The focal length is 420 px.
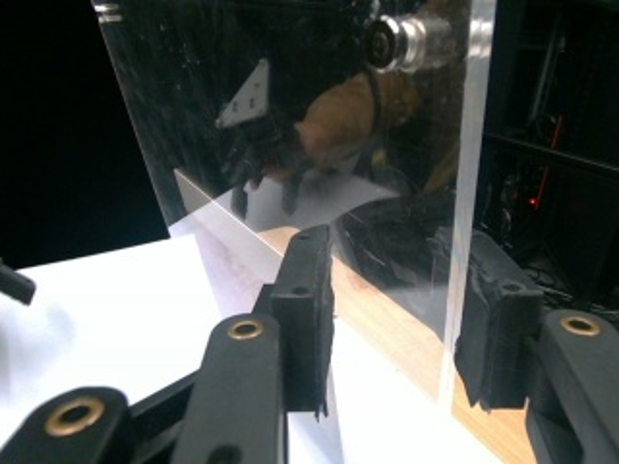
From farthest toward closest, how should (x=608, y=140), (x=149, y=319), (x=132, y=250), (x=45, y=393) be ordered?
(x=608, y=140)
(x=132, y=250)
(x=149, y=319)
(x=45, y=393)

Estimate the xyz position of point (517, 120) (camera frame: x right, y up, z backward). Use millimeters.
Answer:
(925, 495, -1782)

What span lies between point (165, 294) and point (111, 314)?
0.203ft

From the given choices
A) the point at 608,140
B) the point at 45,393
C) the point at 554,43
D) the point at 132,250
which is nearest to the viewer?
the point at 45,393

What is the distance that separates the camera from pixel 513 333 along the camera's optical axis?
7.3 centimetres

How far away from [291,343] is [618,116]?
5.510 ft

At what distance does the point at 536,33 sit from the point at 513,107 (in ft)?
0.99

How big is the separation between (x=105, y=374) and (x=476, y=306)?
1.390 ft

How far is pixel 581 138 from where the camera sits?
59.71 inches

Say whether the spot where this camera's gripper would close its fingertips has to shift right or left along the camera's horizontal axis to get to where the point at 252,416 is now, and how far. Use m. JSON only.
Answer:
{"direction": "left", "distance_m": 0.026}

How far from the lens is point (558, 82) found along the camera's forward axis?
1.66 metres

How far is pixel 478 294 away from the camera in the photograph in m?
0.08

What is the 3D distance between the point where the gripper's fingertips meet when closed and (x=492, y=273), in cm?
3.7

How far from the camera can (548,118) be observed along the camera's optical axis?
1.72 m

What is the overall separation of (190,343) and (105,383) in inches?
3.32

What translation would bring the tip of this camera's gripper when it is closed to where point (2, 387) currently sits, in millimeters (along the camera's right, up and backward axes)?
(-291, -133, -290)

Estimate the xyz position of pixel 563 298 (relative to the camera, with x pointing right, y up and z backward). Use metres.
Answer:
(1.075, -0.282, -1.675)

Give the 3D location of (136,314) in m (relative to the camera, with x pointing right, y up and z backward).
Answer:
(-0.195, -0.094, -0.499)

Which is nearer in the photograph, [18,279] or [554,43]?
[18,279]

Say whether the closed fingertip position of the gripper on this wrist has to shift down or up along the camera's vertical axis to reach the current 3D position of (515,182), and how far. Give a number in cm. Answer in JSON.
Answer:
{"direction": "up", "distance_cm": 22.0}

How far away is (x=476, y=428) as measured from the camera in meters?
0.37

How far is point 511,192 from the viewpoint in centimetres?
173.2

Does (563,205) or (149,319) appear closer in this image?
(149,319)

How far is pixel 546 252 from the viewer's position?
70.71 inches

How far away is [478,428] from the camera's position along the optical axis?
37.3cm

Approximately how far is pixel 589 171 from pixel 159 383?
0.92 m

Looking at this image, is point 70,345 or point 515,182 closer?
point 70,345
